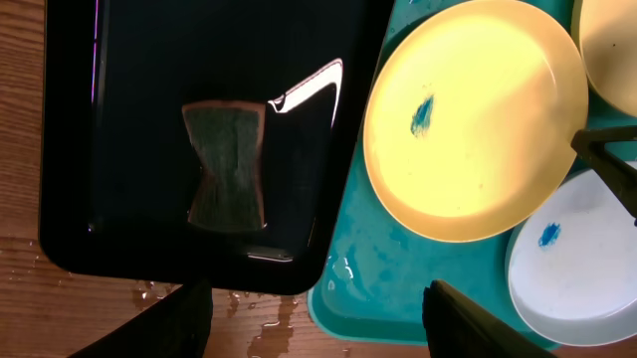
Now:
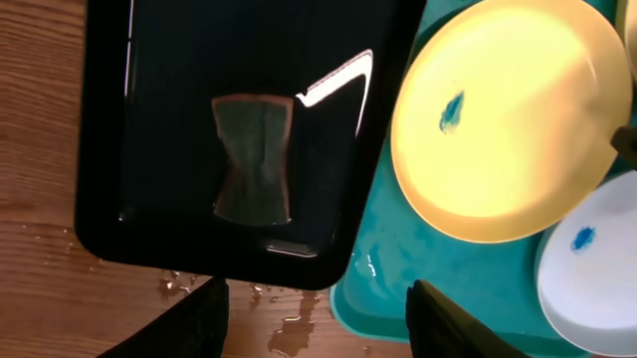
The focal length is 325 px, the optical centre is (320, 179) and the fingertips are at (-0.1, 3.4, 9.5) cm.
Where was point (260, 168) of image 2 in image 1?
[233, 175]
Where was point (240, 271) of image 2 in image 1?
[216, 279]
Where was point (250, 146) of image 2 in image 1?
[222, 153]
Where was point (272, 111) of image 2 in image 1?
[244, 118]
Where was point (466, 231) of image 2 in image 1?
[439, 231]
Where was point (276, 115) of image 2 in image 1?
[248, 122]
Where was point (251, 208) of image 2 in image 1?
[225, 215]
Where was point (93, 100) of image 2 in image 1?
[56, 108]
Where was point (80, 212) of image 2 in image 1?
[44, 223]
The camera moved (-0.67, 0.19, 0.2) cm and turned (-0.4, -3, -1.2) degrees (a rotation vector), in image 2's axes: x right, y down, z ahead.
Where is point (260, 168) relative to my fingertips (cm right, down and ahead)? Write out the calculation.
In image 1: (233, 175)
Lens distortion: small
Corrected for the turn = (233, 175) rotated by (0.4, 3, 1.2) degrees = (251, 171)
Disparity in x = 251 - 260 = -9 px, too small to triangulate
Depth by eye ≈ 22.6 cm
Right of the camera = (x - centre x) × depth / focal length = (260 - 320) × 22.6 / 325 = -4.2 cm
Down from the camera = (y - centre y) × depth / focal length = (168 - 179) × 22.6 / 325 = -0.8 cm
From the fingertips = (right, down, depth) - fingertips = (-4.2, -0.8, 22.6) - (-0.1, 3.4, 9.5) = (-4.1, -4.2, 13.1) cm
Between the fingers? no
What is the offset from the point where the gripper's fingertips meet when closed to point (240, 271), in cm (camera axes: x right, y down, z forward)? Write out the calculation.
In image 1: (216, 279)
Lens distortion: small
Corrected for the turn = (216, 279) rotated by (0.4, 3, 1.2) degrees = (233, 273)
Disparity in x = 233 - 240 = -7 px, too small to triangulate
Depth by eye ≈ 24.2 cm
Right of the camera = (x - centre x) × depth / focal length = (240 - 320) × 24.2 / 325 = -6.0 cm
Down from the camera = (y - centre y) × depth / focal length = (271 - 179) × 24.2 / 325 = 6.9 cm
From the fingertips = (right, down, depth) - fingertips = (-6.0, 6.9, 24.2) - (-0.1, 3.4, 9.5) = (-5.9, 3.5, 14.7) cm
Between the fingers? no
